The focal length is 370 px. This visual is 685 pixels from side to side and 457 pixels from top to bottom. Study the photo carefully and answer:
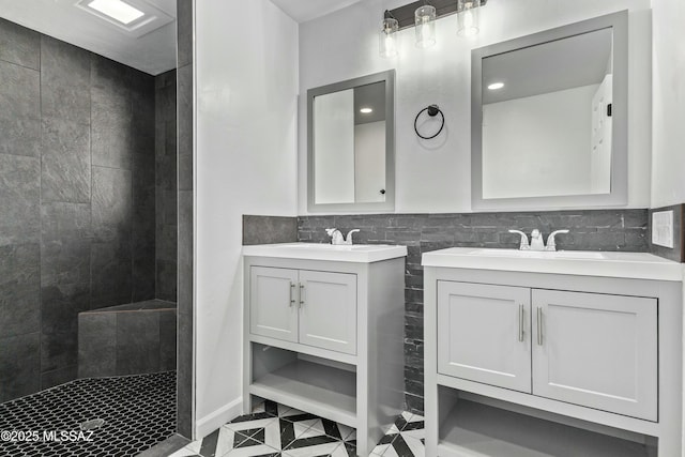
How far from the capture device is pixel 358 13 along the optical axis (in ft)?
7.84

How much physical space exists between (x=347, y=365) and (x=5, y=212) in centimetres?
233

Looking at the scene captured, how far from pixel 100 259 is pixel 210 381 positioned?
1.58 meters

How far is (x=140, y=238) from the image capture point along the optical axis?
3154 millimetres

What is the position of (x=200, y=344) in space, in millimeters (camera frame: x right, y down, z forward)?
(-733, 597, 1898)

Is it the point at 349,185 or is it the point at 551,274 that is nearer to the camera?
the point at 551,274

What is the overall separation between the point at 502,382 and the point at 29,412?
2597 millimetres

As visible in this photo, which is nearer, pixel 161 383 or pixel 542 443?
pixel 542 443

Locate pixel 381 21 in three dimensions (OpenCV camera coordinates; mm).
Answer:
(245, -1294, 2301)

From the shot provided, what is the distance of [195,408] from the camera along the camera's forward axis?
6.08 ft

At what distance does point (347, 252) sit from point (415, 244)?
1.89ft

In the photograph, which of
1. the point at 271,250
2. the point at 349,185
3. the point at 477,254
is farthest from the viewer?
the point at 349,185

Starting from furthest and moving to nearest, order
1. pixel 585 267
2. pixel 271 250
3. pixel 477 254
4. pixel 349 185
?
pixel 349 185
pixel 271 250
pixel 477 254
pixel 585 267

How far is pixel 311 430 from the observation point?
1914 mm

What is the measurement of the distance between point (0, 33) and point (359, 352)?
287 centimetres

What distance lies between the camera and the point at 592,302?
1298 millimetres

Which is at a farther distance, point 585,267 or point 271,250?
point 271,250

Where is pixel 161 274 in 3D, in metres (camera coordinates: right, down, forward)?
(-1.61, 0.41, 3.25)

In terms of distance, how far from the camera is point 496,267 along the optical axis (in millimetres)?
1451

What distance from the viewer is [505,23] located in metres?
1.95

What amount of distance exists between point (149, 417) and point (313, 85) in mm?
2315

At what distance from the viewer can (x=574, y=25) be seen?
70.0 inches

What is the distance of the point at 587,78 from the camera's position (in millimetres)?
1764
